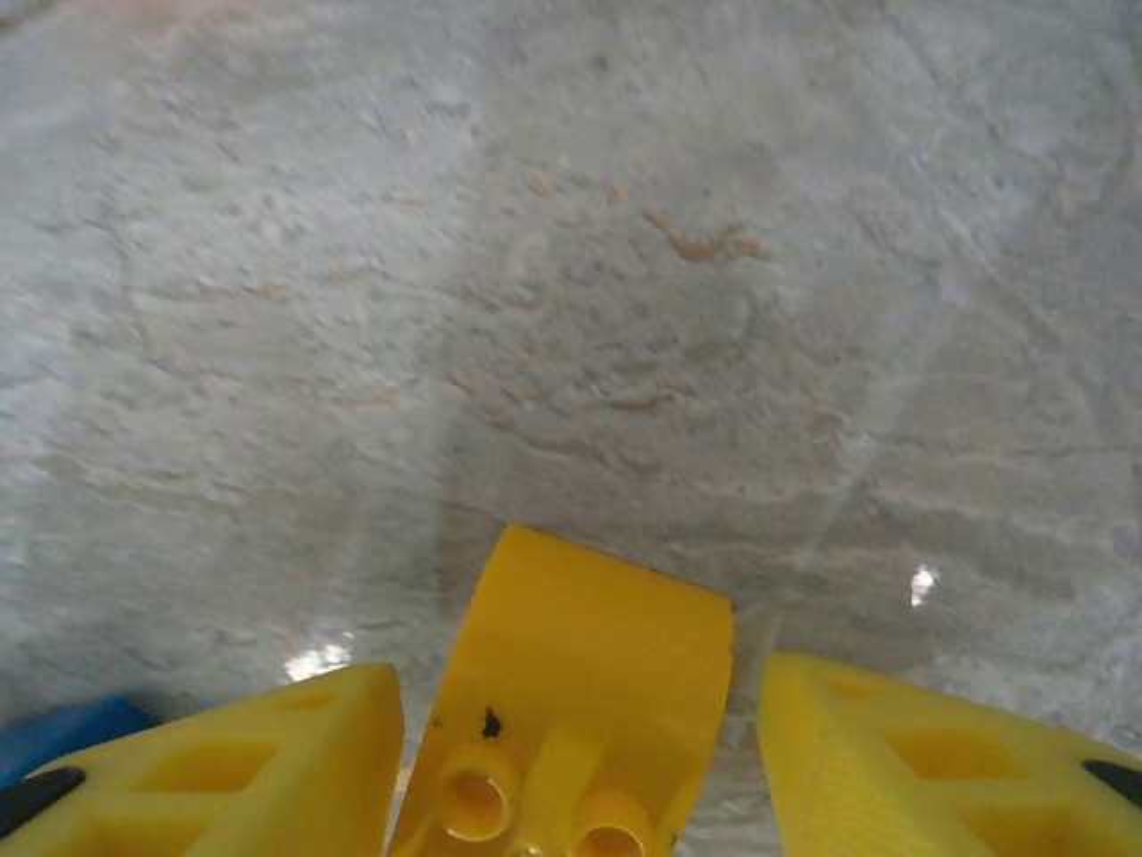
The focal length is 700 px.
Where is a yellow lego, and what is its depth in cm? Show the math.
Location: (573, 731)
Endpoints: (441, 686), (703, 773)
Span in the image = √((703 - 441)² + (773 - 686)²) = 276 px
Physical span ≈ 2.9 cm
Distance = focal length × physical span / span in the image = 700 × 2.9 / 276 = 7.4 cm
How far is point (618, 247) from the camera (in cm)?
8.7
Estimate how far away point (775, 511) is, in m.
0.09
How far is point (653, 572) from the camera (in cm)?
8.9
